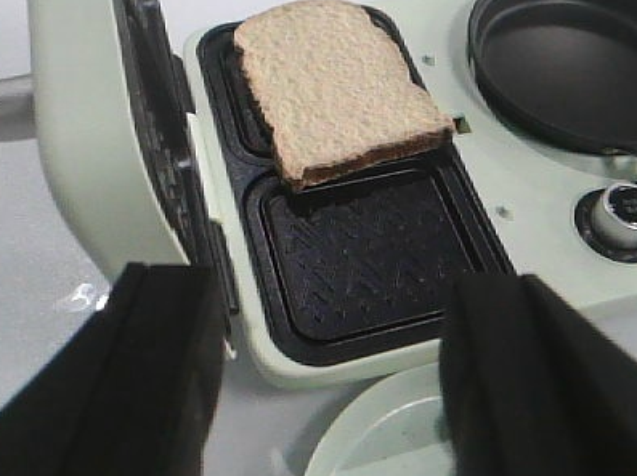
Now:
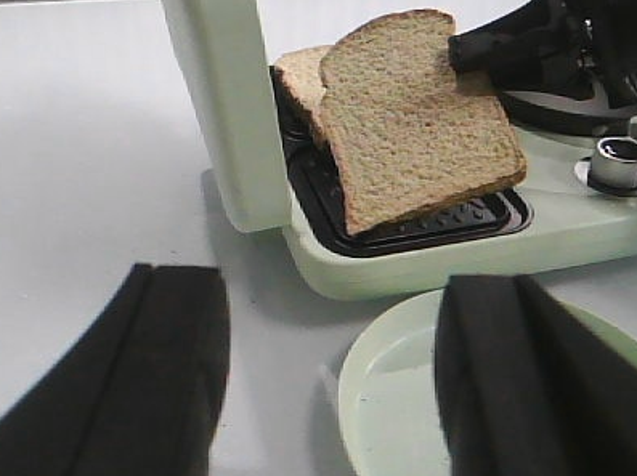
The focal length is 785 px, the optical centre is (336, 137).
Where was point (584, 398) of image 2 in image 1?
on the gripper
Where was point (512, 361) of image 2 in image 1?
on the gripper
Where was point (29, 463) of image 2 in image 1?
on the gripper
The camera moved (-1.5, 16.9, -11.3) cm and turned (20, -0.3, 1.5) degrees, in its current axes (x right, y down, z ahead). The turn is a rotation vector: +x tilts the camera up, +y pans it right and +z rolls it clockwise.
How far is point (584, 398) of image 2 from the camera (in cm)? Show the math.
Match in image 1: it moves with the camera, so can't triangulate
Depth ≈ 8.3 cm
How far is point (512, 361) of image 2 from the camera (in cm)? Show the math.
Match in image 1: it moves with the camera, so can't triangulate
Depth ≈ 9.7 cm
